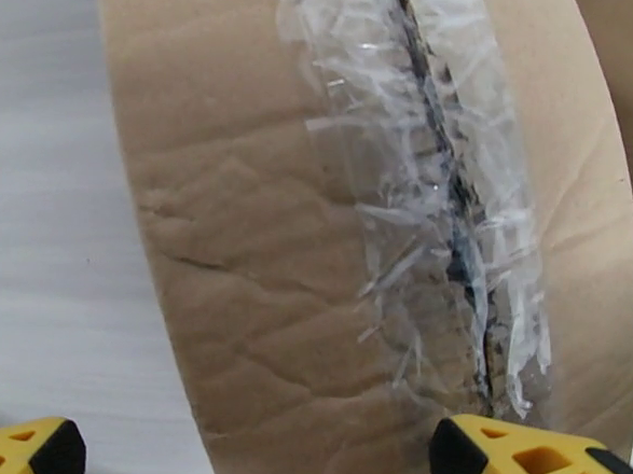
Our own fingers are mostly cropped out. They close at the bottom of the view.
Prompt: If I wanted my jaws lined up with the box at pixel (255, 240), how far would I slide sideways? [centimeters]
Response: Just about 0.2 cm to the left.

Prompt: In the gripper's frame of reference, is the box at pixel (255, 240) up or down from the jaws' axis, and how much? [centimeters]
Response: Go 4.0 cm up.

